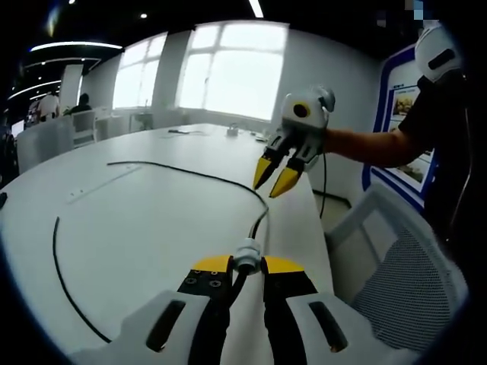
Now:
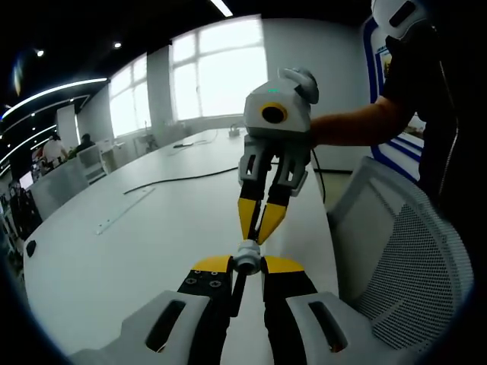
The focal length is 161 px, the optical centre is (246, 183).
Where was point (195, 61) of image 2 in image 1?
[212, 53]
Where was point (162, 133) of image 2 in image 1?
[160, 115]
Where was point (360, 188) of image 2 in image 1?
[363, 215]
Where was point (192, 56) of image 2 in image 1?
[211, 47]
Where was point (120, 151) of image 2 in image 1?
[114, 123]
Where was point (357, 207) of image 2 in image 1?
[357, 233]
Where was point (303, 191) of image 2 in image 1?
[299, 206]
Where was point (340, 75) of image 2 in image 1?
[349, 102]
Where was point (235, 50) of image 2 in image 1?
[254, 52]
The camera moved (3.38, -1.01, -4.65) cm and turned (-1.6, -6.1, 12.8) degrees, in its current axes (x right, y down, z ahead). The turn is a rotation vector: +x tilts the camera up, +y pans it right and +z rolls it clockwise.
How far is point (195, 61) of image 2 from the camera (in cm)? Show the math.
In image 1: (212, 53)
Lens distortion: too large to triangulate
Estimated depth ≈ 214.3 cm
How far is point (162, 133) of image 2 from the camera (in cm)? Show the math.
In image 1: (160, 115)
Lens distortion: too large to triangulate
Estimated depth ≈ 283.2 cm
